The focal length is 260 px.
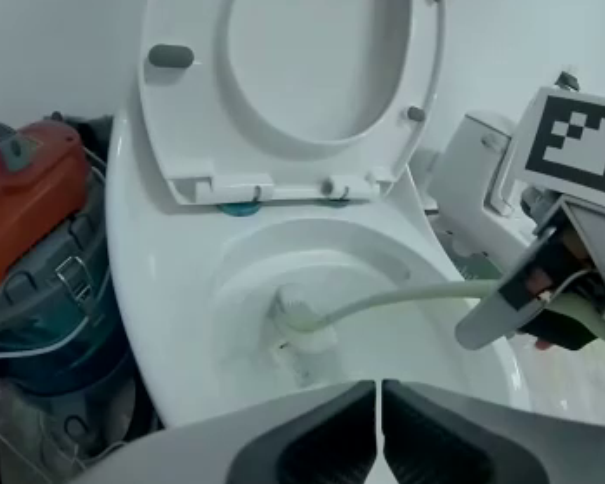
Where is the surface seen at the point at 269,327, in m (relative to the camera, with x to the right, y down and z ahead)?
(-0.054, 0.130, 0.400)

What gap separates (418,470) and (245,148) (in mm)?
303

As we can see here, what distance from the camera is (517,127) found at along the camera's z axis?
1.807 ft

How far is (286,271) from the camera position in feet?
1.228

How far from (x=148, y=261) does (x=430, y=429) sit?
0.243 meters

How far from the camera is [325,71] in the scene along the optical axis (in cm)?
29.6

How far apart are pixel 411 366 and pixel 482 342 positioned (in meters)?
0.210

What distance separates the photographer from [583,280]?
0.097 metres

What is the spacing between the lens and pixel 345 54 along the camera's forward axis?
0.296m

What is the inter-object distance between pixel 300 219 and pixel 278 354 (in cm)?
25.5

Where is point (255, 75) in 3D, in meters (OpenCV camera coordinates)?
(-0.056, -0.173, 0.258)

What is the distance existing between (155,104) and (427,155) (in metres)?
0.989

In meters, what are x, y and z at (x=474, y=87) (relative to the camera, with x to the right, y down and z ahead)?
(0.618, -0.614, 0.779)

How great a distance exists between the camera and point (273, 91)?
0.278m

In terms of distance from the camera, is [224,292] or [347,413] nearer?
[347,413]

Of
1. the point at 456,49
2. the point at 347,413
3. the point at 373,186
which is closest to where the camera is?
the point at 347,413

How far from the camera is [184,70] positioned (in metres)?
0.216

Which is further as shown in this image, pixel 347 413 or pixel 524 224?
pixel 524 224

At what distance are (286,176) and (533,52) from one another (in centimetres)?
130.6

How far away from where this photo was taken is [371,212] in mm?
400

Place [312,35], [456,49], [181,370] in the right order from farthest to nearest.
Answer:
[456,49] → [312,35] → [181,370]

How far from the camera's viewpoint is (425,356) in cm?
32.5

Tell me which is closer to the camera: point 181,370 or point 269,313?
point 181,370
